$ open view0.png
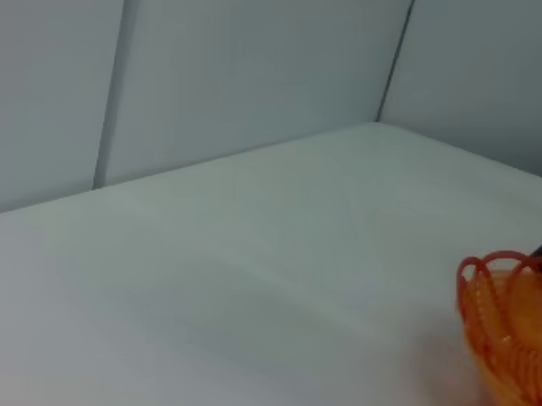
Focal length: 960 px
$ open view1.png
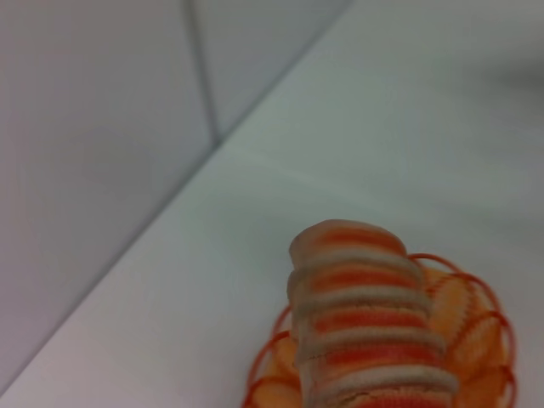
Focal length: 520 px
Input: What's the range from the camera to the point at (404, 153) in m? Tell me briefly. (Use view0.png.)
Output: I'd say 0.863 m.
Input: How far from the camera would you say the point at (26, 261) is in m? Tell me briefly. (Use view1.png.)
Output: Roughly 0.343 m from the viewpoint.
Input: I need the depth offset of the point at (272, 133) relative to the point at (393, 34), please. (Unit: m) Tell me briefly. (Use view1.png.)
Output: Roughly -0.087 m.
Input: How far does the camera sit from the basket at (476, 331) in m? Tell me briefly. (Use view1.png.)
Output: It's 0.324 m away.
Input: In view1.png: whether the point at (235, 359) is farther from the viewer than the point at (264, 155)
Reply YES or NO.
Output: NO
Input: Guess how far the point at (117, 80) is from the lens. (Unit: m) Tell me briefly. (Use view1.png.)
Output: The point at (117, 80) sits about 0.356 m away.
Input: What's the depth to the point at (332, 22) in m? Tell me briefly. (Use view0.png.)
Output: It's 0.791 m away.
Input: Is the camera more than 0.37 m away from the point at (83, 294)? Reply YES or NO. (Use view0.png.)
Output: YES
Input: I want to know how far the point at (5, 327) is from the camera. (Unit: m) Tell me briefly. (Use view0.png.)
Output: Somewhere near 0.432 m.
